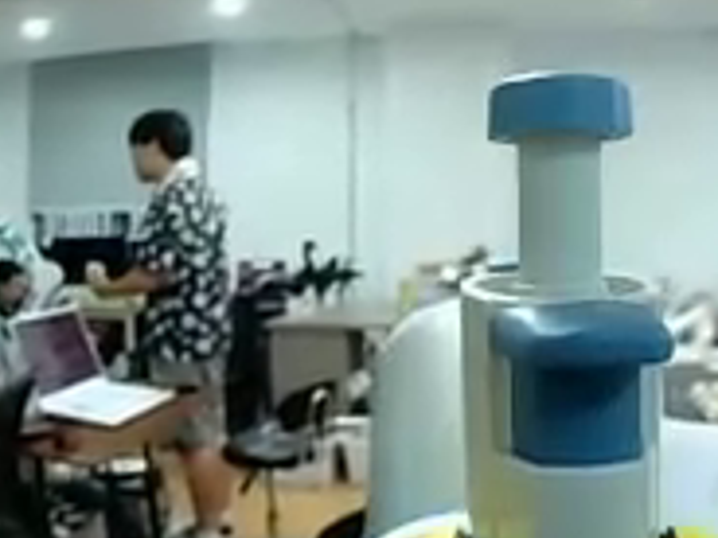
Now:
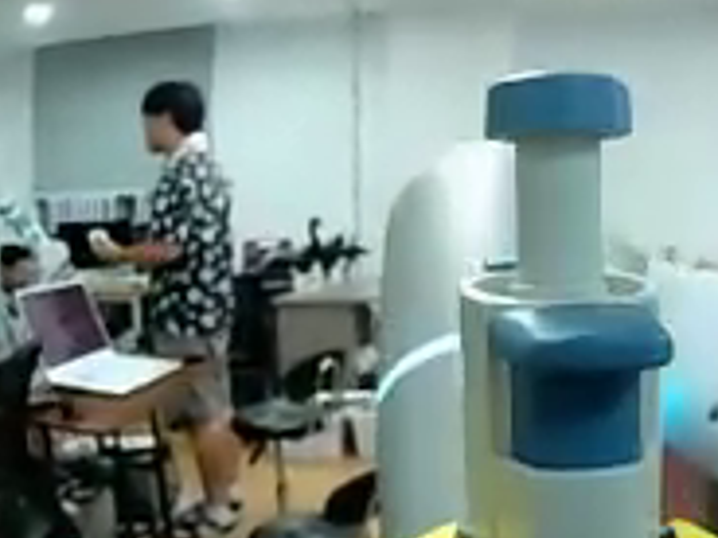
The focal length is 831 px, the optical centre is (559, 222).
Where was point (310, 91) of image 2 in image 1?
[306, 112]
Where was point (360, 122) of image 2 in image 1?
[356, 145]
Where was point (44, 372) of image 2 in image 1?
[38, 401]
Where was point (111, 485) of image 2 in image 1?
[103, 509]
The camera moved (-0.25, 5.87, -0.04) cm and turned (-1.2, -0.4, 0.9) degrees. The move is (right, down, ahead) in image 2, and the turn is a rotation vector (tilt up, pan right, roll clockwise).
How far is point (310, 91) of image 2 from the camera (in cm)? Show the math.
In image 1: (306, 112)
Lens distortion: too large to triangulate
Depth by eye ≈ 527.5 cm
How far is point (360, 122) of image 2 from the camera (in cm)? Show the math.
In image 1: (356, 145)
Lens distortion: small
With the camera's turn undone = (356, 145) rotated by (1.2, 0.4, -0.9) degrees = (360, 131)
Parallax in y = 131 − 122 = 9 px, too small to triangulate
Depth by eye ≈ 527.5 cm
